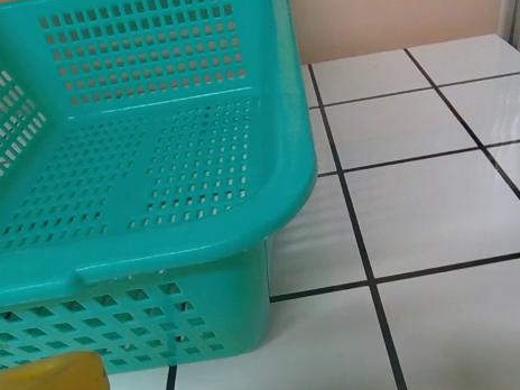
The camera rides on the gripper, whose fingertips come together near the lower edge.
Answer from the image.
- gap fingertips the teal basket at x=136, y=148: 12.4 in.
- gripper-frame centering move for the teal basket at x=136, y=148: 5.8 in to the left and 1.7 in down.
